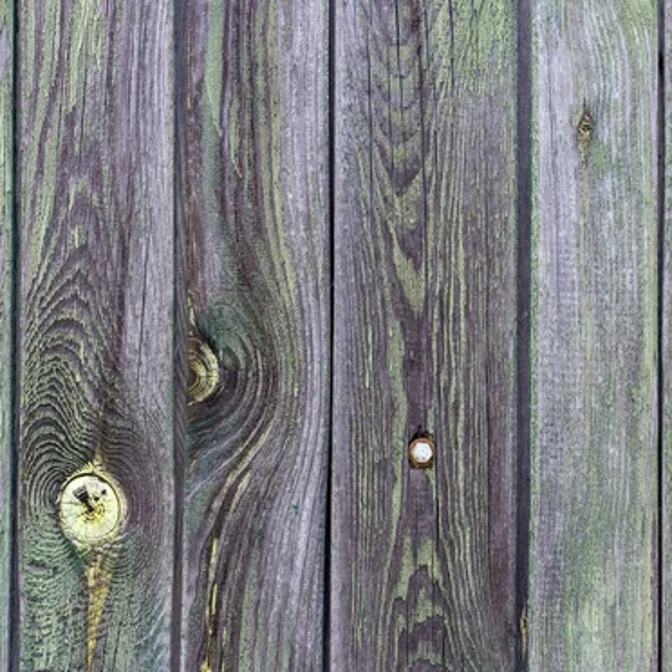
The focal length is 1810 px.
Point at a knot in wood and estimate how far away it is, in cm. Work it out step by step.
Pixel: (91, 508)
Endpoints: (87, 546), (94, 468)
Size in the image = √((94 - 87)² + (546 - 468)²) = 78 px
True size ≈ 5.3 cm
Distance = focal length × true size / size in the image = 1810 × 5.3 / 78 = 123.0 cm
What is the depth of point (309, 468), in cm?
123.6
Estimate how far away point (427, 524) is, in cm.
123.7
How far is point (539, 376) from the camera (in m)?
1.233
